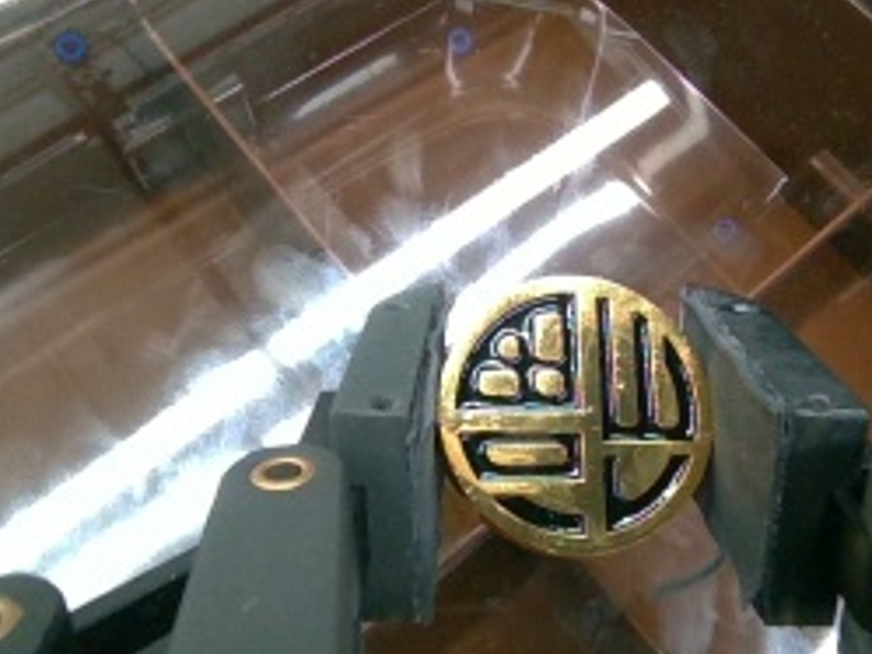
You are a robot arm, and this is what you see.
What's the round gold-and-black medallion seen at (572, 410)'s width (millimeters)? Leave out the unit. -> 33
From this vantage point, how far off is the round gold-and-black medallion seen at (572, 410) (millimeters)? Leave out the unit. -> 89
